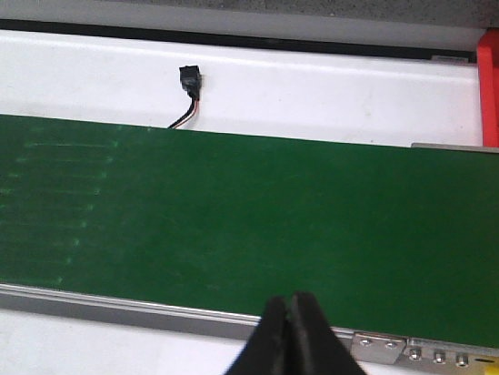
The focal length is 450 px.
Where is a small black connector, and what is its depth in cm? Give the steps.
Position in the image: (191, 77)
Opposite edges: (189, 65), (192, 98)
Size in pixels = sqrt((192 - 189)^2 + (98 - 65)^2) = 33 px
True size ≈ 3.7 cm
Depth = focal length * true size / size in pixels = 450 * 3.7 / 33 = 50.5 cm
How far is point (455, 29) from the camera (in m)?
0.453
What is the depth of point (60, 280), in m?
0.313
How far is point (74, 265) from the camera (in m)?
0.318
